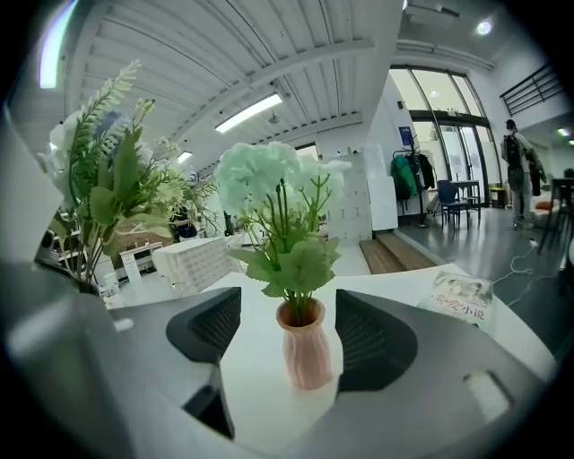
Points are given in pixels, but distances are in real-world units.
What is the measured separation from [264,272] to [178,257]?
1.401 meters

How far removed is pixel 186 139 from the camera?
2236mm

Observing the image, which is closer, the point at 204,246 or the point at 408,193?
the point at 204,246

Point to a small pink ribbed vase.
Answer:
(307, 355)

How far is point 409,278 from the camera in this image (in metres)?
0.268

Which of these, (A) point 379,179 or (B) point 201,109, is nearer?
(B) point 201,109

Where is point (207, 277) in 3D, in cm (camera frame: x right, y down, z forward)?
(-86.3, 56.2, 128.5)

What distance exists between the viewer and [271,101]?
1561mm

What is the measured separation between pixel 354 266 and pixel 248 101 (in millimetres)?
3185

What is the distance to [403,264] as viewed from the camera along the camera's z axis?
122.3cm

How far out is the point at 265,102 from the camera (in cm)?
156.1

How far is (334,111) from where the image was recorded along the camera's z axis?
94.33 inches

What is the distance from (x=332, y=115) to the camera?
100.03 inches

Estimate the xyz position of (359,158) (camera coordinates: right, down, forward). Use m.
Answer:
(1.434, -1.351, 2.391)

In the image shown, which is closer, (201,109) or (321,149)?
(201,109)

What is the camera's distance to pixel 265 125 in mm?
2659

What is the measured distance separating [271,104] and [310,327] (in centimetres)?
244.0

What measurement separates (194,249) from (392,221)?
126.64 inches
